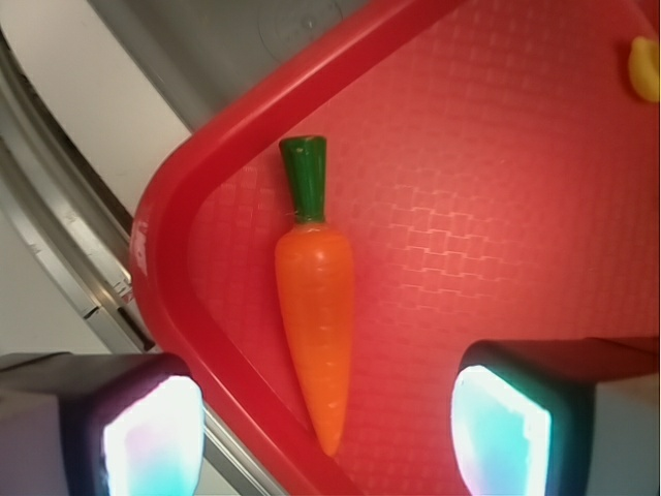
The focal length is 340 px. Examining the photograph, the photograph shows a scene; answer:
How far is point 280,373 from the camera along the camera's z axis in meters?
0.145

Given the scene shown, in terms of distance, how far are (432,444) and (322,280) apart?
101 millimetres

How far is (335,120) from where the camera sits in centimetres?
13.8

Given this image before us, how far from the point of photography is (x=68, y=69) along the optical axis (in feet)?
0.434

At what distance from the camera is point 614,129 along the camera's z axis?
0.467 feet

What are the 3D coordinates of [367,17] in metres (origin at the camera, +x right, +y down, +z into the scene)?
(0.020, -0.089, 0.123)

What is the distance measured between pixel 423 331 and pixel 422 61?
0.114 metres

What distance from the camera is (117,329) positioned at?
13.6 centimetres

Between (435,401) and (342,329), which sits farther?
(435,401)

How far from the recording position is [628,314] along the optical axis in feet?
0.495

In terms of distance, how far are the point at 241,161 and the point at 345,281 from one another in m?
0.063

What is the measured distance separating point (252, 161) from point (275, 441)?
0.113 meters

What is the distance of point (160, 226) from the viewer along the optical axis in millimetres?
124

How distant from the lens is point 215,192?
0.452 ft

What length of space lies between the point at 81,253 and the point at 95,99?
0.064 metres

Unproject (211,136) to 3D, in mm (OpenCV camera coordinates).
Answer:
(-37, -42, 122)

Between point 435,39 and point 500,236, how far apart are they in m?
0.087

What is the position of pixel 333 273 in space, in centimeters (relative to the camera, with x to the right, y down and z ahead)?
(0.7, 0.7, 11.8)

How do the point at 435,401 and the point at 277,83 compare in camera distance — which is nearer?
the point at 277,83

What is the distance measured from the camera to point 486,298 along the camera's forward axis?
147mm
